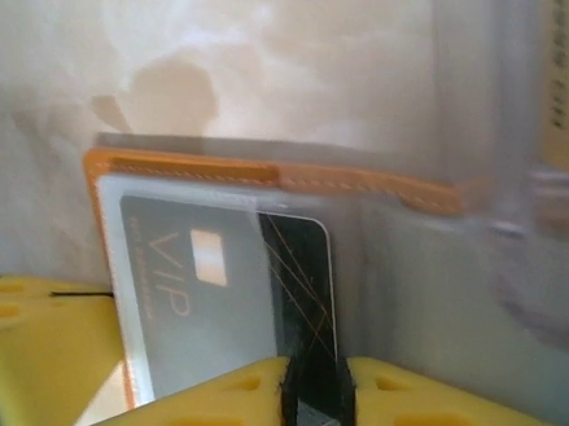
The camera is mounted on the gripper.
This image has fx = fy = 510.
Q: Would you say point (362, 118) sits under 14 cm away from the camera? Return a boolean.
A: true
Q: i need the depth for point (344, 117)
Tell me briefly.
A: 8.9 cm.
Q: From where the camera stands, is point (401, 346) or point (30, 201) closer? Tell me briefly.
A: Point (401, 346), I think.
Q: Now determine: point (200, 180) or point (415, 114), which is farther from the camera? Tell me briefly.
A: That's point (200, 180).
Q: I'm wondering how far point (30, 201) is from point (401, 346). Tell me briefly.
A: Around 11.8 cm, point to point.
